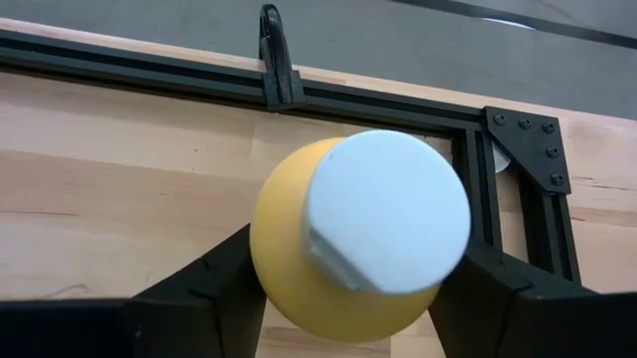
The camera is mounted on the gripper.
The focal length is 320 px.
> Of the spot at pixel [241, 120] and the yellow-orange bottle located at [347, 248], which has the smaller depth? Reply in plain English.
The yellow-orange bottle located at [347, 248] is in front.
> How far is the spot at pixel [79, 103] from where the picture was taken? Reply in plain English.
Somewhere near 21.5 cm.
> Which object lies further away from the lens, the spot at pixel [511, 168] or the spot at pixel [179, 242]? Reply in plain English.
The spot at pixel [511, 168].
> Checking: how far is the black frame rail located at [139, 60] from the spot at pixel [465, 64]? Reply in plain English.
About 152.4 cm, straight-line.
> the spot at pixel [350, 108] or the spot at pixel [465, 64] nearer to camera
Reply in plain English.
That would be the spot at pixel [350, 108].
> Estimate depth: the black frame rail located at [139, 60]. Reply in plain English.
21.2 cm or so.
